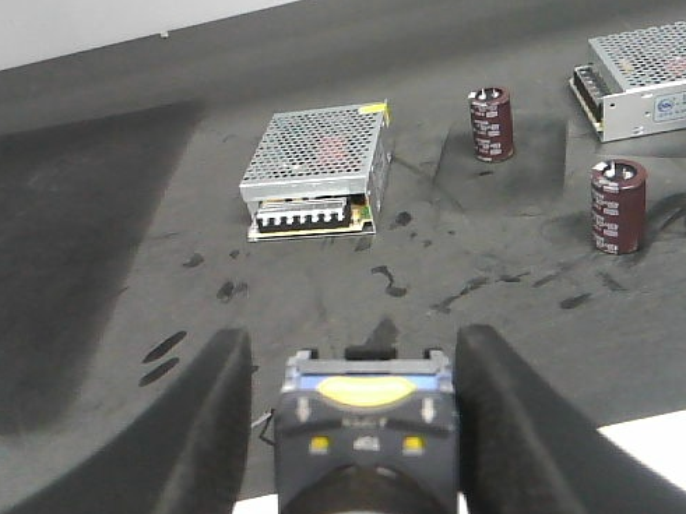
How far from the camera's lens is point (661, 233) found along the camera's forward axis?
42.6 cm

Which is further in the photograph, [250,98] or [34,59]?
[34,59]

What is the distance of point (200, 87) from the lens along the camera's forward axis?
763 millimetres

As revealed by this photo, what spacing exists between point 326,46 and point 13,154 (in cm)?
35.7

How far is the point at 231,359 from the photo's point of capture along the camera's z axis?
0.348 ft

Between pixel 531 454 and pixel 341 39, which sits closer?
pixel 531 454

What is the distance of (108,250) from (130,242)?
0.018m

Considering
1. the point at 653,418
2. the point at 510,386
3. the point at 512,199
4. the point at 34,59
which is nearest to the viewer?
the point at 510,386

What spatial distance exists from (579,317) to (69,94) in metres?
0.686

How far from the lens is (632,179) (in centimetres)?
39.3

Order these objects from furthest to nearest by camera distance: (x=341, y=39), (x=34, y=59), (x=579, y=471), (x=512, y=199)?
(x=34, y=59)
(x=341, y=39)
(x=512, y=199)
(x=579, y=471)

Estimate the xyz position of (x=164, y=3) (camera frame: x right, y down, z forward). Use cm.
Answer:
(-24.3, -34.5, 91.9)

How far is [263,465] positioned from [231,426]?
0.261 meters

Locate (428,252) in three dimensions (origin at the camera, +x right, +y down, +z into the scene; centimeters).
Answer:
(5.7, -0.3, 46.0)

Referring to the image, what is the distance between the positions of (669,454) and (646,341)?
0.090 metres

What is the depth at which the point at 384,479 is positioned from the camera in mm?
90

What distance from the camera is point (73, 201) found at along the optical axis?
621 millimetres

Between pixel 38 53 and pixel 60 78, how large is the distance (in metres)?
0.109

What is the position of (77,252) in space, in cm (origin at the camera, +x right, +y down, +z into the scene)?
(-21.2, -0.4, 55.7)

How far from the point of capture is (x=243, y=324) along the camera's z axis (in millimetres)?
446

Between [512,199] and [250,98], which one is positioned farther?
[250,98]

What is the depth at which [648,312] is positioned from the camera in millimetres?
382

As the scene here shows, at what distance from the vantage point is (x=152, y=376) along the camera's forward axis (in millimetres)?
430
